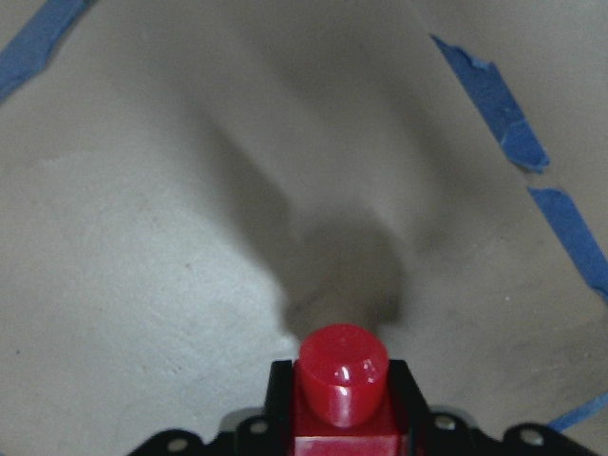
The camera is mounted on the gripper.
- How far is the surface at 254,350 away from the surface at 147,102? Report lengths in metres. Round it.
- Roughly 0.10 m in a straight line.
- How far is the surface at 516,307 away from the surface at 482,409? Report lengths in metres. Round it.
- Roughly 0.05 m in a straight line.
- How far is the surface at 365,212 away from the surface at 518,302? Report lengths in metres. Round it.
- Roughly 0.07 m in a straight line.
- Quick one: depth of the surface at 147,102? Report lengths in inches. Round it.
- Roughly 5 in.
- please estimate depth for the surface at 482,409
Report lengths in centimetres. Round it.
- Roughly 19 cm from the viewpoint.
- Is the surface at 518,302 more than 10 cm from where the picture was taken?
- yes
